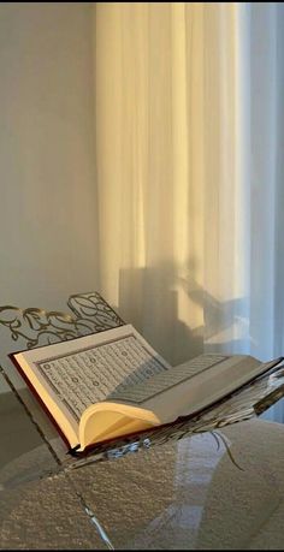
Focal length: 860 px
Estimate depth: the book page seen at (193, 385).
about 101.1 cm
